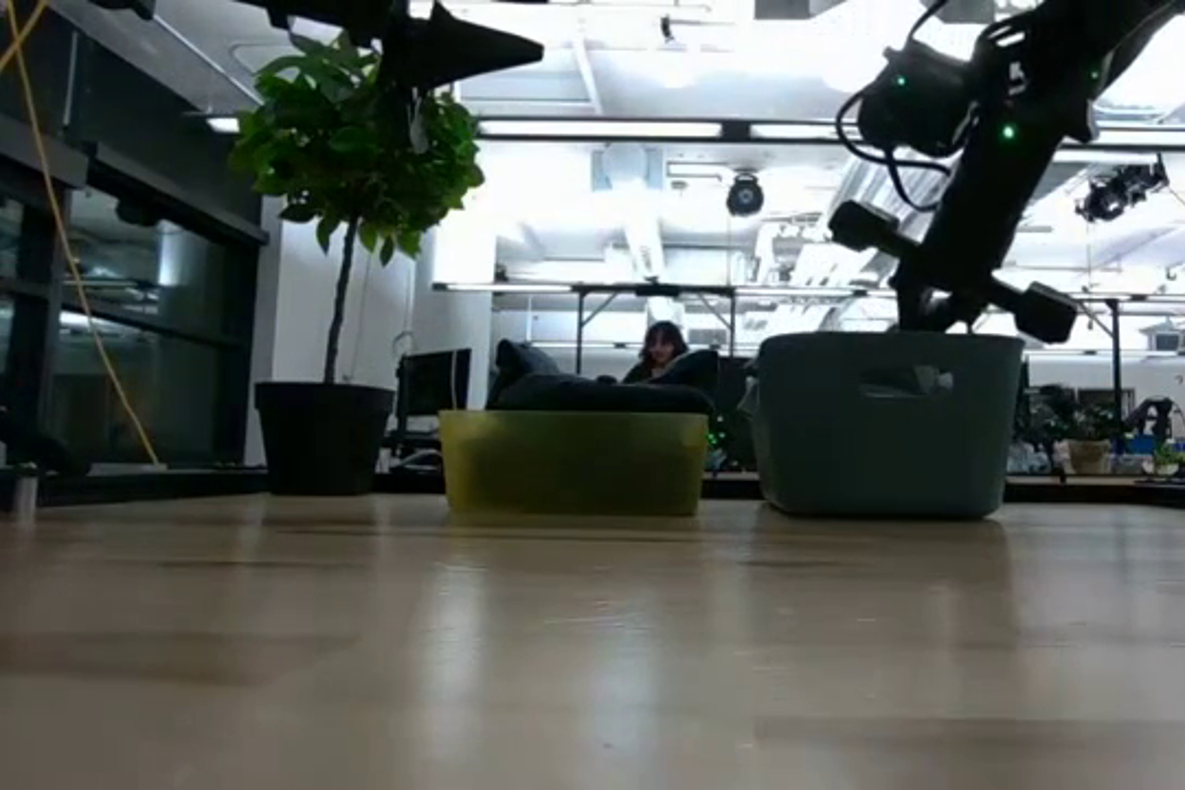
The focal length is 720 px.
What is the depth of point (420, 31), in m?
0.436
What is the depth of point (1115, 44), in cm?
44.7
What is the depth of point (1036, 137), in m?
0.462
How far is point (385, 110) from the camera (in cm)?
45.4
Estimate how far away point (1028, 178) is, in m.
0.479
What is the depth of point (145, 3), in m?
0.377
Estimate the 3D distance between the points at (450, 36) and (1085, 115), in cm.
39.6
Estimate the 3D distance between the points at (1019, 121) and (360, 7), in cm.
39.7
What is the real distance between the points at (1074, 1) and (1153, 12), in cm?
4.8
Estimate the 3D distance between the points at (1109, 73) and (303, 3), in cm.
49.6
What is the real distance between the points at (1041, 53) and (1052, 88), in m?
0.033
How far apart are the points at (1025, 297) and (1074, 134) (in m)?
0.108
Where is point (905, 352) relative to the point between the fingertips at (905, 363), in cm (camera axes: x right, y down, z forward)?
-0.4, -0.8, -1.4
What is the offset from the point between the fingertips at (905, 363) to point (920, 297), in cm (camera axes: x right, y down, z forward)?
-0.3, -4.8, -5.0
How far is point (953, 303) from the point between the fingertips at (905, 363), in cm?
7.2
